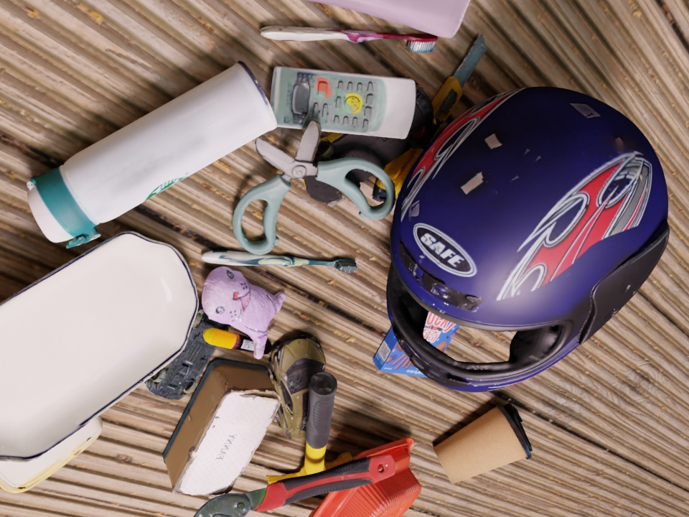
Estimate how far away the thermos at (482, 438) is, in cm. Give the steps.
Opposite edges: (438, 460), (523, 427)
True size across the view ≈ 13.9 cm
Apparent size = √((523 - 438)² + (460 - 427)²) = 91 px
Focal length ≈ 660 px
Distance from the camera = focal length · true size / apparent size = 660 · 13.9 / 91 = 100.8 cm
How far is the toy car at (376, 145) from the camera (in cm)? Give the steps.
Opposite edges: (305, 186), (431, 102)
True size across the view ≈ 15.4 cm
Apparent size = √((431 - 305)² + (186 - 102)²) = 151 px
Distance from the camera = focal length · true size / apparent size = 660 · 15.4 / 151 = 67.3 cm
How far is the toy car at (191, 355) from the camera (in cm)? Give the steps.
Opposite edges: (215, 322), (161, 397)
True size across the view ≈ 10.2 cm
Apparent size = √((215 - 161)² + (397 - 322)²) = 92 px
Distance from the camera = focal length · true size / apparent size = 660 · 10.2 / 92 = 73.2 cm
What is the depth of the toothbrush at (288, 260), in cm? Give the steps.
Opposite edges: (200, 256), (357, 265)
True size across the view ≈ 17.3 cm
Apparent size = √((357 - 200)² + (265 - 256)²) = 157 px
Distance from the camera = focal length · true size / apparent size = 660 · 17.3 / 157 = 72.7 cm
